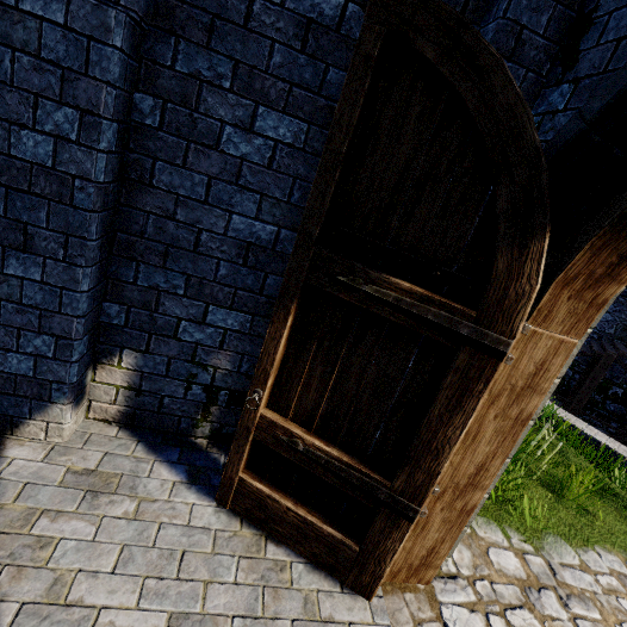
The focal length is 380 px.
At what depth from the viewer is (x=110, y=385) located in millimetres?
3267

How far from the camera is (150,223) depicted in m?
2.81

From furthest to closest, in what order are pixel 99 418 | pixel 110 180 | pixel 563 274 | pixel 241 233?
pixel 99 418 > pixel 241 233 > pixel 110 180 > pixel 563 274

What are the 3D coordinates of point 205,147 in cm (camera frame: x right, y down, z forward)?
(-74, -115, 265)

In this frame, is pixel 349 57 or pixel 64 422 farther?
pixel 64 422

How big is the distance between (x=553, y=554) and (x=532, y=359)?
273 cm

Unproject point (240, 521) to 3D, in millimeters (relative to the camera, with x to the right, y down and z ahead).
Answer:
(-554, 1584, 2934)

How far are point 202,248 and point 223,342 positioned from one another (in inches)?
31.7

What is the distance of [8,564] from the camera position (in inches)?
88.2

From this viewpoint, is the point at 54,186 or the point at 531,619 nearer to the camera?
the point at 54,186

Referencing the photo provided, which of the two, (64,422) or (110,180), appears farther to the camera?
(64,422)

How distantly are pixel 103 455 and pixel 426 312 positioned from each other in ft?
9.04

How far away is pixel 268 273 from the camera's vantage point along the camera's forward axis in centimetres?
304

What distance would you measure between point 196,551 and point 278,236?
229cm

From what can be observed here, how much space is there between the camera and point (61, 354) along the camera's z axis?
9.19 ft

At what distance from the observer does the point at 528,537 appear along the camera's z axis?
3.77 metres

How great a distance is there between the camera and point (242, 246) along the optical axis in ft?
9.62

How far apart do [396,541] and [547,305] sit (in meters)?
1.73

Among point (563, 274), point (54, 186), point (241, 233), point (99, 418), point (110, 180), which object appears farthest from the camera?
point (99, 418)

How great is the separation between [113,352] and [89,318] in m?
0.40

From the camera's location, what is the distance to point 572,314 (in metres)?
2.11

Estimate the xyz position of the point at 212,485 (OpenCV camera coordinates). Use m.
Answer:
(-0.82, 1.41, 3.16)

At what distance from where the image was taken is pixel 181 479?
10.2ft
